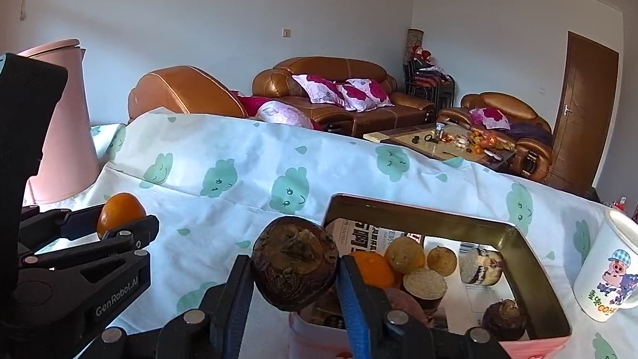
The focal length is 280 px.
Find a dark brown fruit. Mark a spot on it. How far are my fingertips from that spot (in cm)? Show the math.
Where the fingertips would meet: pixel (295, 268), depth ≈ 12.9 cm
Dark brown fruit: pixel (295, 268), depth ≈ 11.0 cm
Ahead = object depth - fingertip depth = 11.0 - 12.9 = -1.9 cm
Right of the fingertips ≈ 0.0 cm
Down from the fingertips ≈ -0.5 cm
Distance = √(ahead² + right² + down²) = √((-1.9)² + 0.0² + (-0.5)²) = 2.0 cm
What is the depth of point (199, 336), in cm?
6.8
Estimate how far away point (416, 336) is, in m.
0.064
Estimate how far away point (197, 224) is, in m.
0.280
